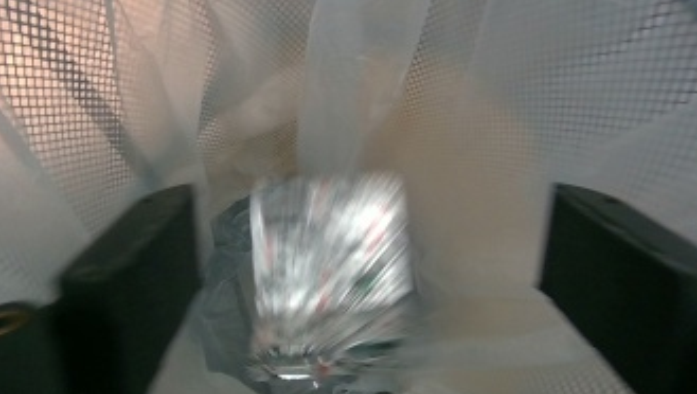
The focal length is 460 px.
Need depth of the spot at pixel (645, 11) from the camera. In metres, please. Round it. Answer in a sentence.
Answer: The spot at pixel (645, 11) sits about 0.14 m away.
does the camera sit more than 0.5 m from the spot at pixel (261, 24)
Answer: no
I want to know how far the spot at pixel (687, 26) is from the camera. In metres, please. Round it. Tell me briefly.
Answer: Estimated at 0.14 m.
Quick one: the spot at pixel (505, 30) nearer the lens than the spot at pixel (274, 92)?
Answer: yes
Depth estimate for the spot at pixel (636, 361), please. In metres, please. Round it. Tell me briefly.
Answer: 0.07 m.
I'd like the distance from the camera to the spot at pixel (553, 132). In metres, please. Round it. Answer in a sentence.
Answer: The camera is 0.19 m from the spot at pixel (553, 132).
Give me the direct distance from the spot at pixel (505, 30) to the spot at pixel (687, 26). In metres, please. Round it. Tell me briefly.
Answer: Around 0.06 m, point to point.
